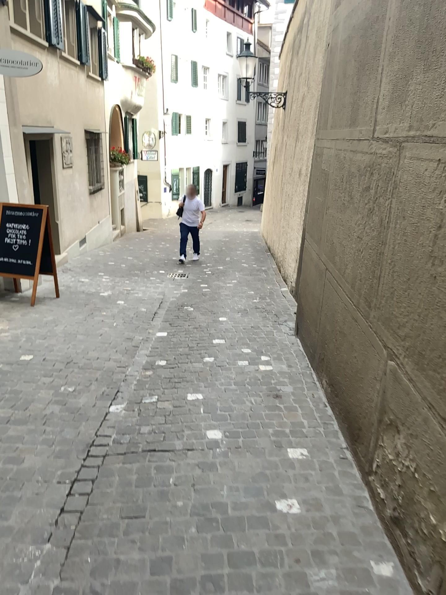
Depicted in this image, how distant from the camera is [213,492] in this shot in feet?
7.70

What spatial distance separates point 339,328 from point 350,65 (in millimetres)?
1731

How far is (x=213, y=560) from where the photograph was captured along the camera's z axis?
1923 millimetres

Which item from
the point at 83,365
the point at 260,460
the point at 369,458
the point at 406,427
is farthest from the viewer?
the point at 83,365

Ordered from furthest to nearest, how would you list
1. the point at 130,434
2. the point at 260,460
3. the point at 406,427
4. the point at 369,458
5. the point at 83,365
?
the point at 83,365 > the point at 130,434 > the point at 260,460 > the point at 369,458 > the point at 406,427

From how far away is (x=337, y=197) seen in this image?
3428 millimetres

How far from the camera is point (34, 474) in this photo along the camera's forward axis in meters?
2.47

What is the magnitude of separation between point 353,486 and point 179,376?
1694 millimetres

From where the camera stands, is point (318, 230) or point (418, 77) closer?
point (418, 77)

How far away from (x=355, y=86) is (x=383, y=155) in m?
0.93

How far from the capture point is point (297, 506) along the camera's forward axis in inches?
88.8

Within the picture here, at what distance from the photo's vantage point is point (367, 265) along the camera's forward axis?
103 inches

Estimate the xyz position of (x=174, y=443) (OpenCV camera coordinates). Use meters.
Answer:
(-0.27, 0.86, 2.78)

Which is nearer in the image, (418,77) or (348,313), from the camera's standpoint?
(418,77)

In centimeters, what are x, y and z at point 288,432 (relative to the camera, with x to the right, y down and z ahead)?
(39, 84, 294)

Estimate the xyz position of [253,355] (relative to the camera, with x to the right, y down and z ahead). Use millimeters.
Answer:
(269, 558, 4277)

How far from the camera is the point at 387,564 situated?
1.90 meters

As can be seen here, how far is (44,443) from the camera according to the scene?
2.74 metres

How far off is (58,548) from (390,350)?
160 centimetres

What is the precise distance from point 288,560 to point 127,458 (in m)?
1.05

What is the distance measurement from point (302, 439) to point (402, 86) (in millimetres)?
1912

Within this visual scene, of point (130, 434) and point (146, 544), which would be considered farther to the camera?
point (130, 434)

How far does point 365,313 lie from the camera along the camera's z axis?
2.62 meters
